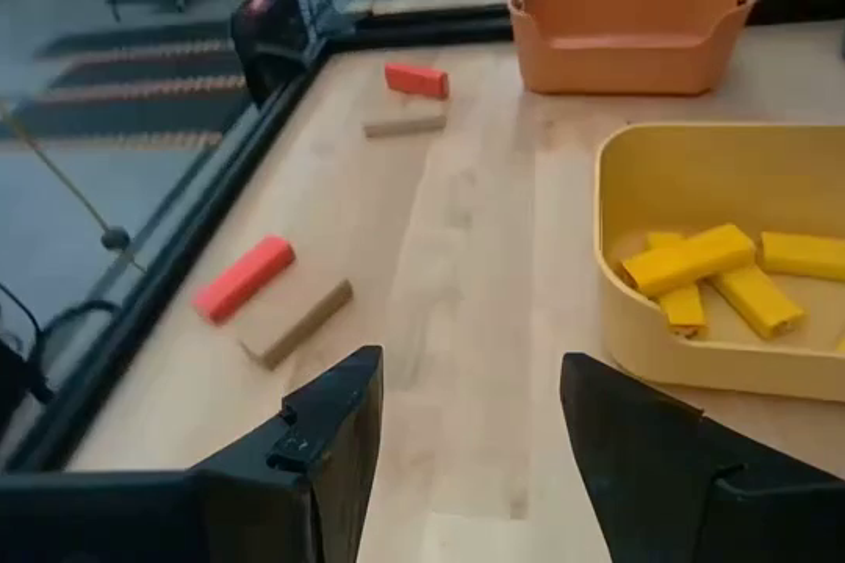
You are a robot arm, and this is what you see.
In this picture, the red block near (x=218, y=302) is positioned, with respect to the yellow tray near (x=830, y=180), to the left.
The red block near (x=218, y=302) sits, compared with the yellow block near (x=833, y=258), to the left in the photo.
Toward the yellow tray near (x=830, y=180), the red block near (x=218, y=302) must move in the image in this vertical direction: up.
